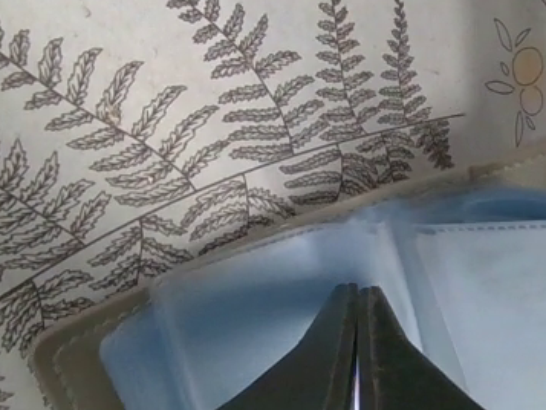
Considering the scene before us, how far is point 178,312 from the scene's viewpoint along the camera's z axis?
0.140 meters

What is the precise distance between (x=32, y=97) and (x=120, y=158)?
0.019 metres

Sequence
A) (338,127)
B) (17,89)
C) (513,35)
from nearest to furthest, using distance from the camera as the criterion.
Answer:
(17,89) < (338,127) < (513,35)

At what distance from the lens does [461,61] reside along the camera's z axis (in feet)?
0.563

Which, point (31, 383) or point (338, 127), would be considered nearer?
point (31, 383)

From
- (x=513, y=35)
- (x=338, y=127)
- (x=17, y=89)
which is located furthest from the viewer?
(x=513, y=35)

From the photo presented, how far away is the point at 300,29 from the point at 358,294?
0.201ft

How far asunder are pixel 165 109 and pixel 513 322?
8.6 centimetres

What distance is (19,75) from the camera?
0.415ft

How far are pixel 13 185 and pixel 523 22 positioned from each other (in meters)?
0.138

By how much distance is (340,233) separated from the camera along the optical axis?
14.8 centimetres

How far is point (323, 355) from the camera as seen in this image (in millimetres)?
98

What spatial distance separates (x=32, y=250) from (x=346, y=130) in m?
0.073

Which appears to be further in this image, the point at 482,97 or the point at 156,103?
the point at 482,97

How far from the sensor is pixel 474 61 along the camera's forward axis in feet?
0.570

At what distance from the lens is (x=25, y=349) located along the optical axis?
0.132 m

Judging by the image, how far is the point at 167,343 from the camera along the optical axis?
0.458 feet

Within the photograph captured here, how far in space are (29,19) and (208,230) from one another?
53 mm

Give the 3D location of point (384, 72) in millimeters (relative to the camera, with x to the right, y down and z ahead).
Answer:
(28, -33, 161)

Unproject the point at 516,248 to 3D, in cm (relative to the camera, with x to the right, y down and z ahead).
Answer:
(5.1, 0.9, 13.3)

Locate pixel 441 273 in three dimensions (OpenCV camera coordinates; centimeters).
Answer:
(3.8, 1.5, 14.5)

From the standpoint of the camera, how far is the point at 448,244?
142 mm
